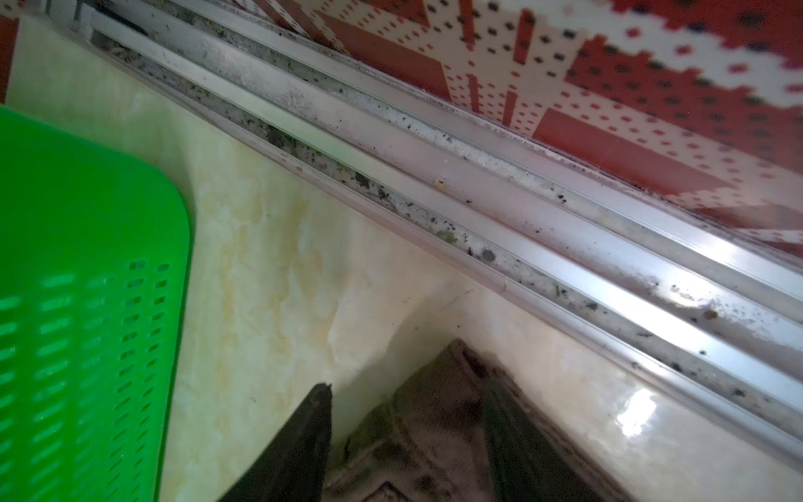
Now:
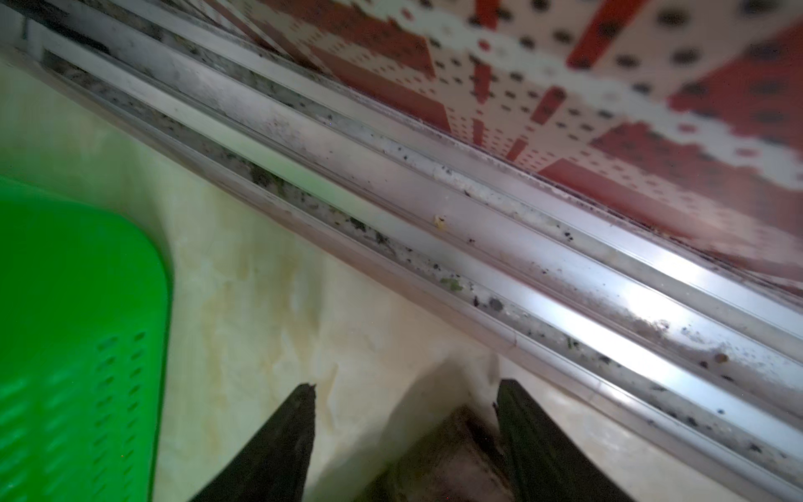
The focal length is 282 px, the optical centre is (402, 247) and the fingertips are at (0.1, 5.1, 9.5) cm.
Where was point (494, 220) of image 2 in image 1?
[491, 182]
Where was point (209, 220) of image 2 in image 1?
[229, 170]
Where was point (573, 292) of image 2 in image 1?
[565, 250]
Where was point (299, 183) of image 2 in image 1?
[311, 142]
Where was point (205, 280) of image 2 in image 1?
[223, 225]
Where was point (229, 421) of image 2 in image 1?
[239, 357]
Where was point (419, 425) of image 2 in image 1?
[413, 357]
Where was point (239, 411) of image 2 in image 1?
[248, 347]
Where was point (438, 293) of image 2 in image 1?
[436, 242]
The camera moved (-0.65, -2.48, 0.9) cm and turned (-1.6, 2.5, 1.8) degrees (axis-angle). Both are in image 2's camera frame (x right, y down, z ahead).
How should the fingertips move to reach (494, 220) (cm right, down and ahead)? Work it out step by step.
Match in image 1: (491, 182)
Lens distortion: small
Corrected for the turn = (491, 182) rotated by (1.6, -2.5, -1.8) degrees = (476, 172)
Shift in y = 172 - 220 = -48 px
Pixels from centre = 172 - 247 = -75 px
Depth = (focal length * move down - pixels from centre * move ahead) / shift = (282 * (-2.48) - (-75) * 0.9) / (-48) = (-699.36 - (-67.5)) / (-48) = -631.86 / (-48) = 13.2 cm
Right of the camera = (x - centre x) * depth / focal length = (494 - 402) * 13.2 / 282 = 4.3 cm
Down from the camera = (y - centre y) * depth / focal length = (220 - 247) * 13.2 / 282 = -1.3 cm
From the fingertips = (right, down, depth) - fingertips = (4.3, -1.3, 13.2) - (0.1, 5.1, 9.5) = (4.2, -6.4, 3.7) cm
Between the fingers? no
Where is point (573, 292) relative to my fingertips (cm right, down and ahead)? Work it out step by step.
Match in image 1: (565, 250)
Lens distortion: small
Corrected for the turn = (565, 250) rotated by (1.6, -2.5, -1.8) degrees = (549, 237)
Shift in y = 237 - 292 = -55 px
Pixels from centre = 237 - 247 = -10 px
Depth = (focal length * move down - pixels from centre * move ahead) / shift = (282 * (-2.48) - (-10) * 0.9) / (-55) = (-699.36 - (-9)) / (-55) = -690.36 / (-55) = 12.6 cm
Right of the camera ~ 7.7 cm
Down from the camera ~ 1.8 cm
From the fingertips = (right, down, depth) - fingertips = (7.7, 1.8, 12.6) - (0.1, 5.1, 9.5) = (7.6, -3.3, 3.1) cm
Between the fingers? no
